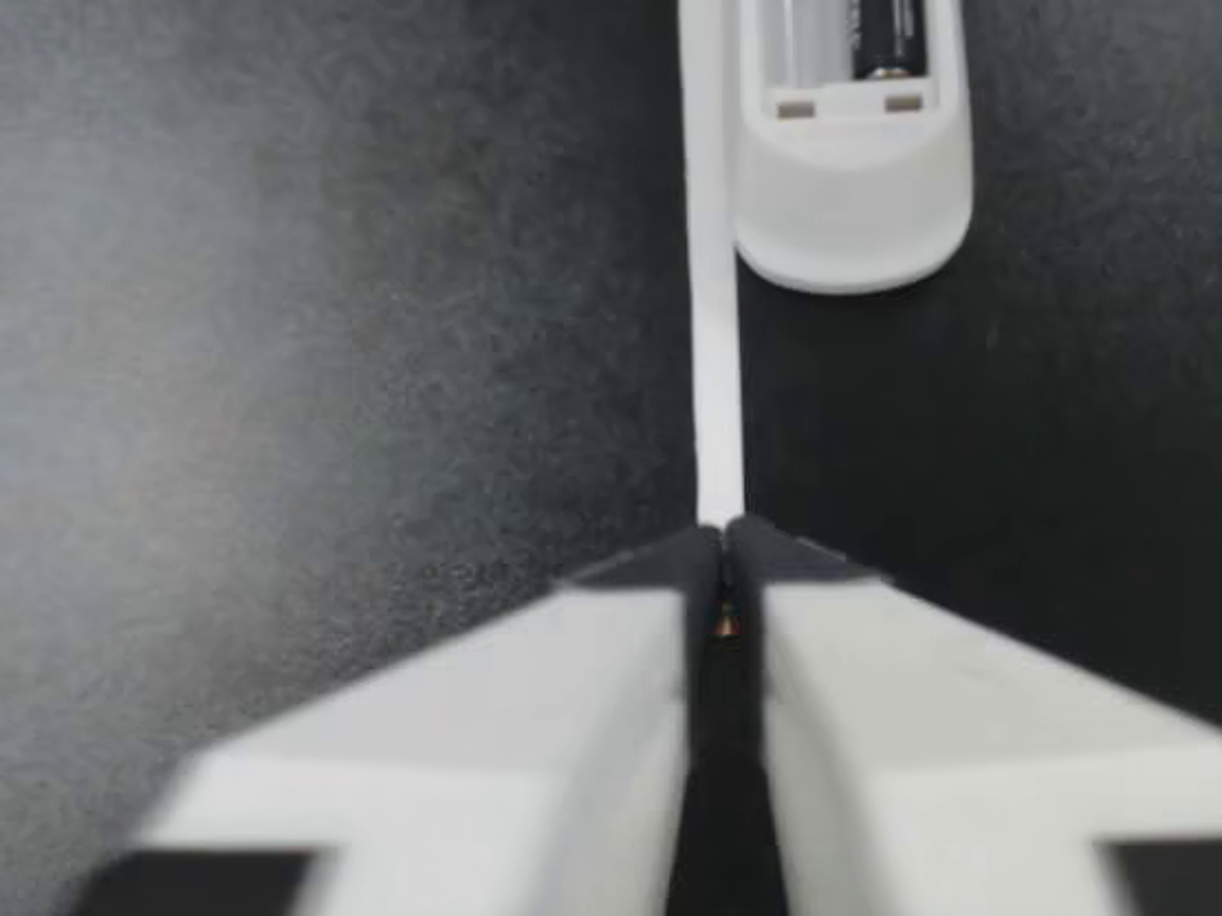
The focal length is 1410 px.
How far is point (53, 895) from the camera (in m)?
0.277
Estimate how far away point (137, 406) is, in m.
0.283
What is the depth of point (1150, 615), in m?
0.274
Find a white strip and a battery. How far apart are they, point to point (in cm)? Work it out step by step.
White strip: pixel (707, 60), depth ~ 28.0 cm
Battery: pixel (884, 38), depth ~ 26.3 cm
Difference across the image ~ 3.3 cm
Depth difference = 28.0 - 26.3 = 1.7 cm
Total distance = sqrt(difference across the image**2 + depth difference**2) = sqrt(3.3**2 + 1.7**2) = 3.7 cm
